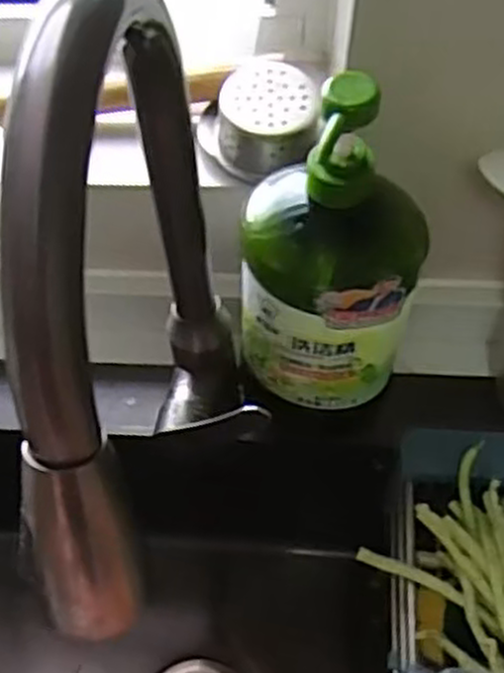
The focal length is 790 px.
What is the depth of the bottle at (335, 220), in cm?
47.7
